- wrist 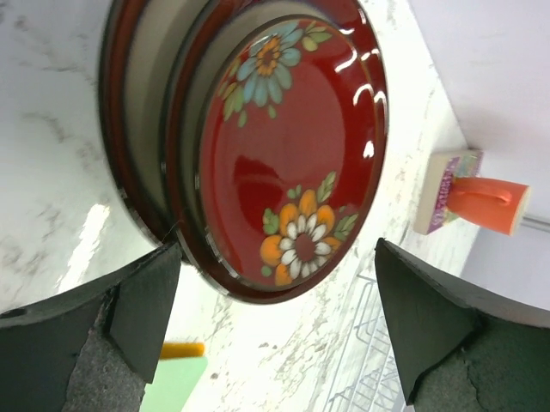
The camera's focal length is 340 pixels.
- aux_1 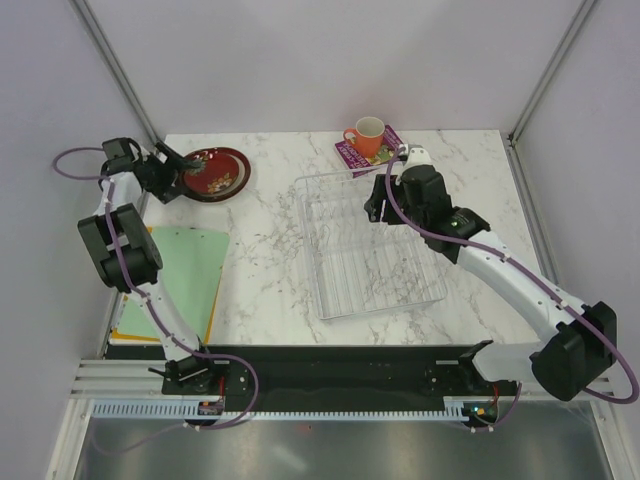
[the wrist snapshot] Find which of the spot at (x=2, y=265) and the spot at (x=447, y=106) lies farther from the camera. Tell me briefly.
It would be the spot at (x=447, y=106).
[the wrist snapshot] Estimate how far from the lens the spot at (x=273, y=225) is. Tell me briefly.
It's roughly 8.3 in from the lens.
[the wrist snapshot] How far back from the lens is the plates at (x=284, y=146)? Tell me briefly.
7.9 in from the camera.
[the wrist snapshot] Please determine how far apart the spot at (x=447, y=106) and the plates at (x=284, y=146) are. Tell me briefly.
Approximately 16.5 in.
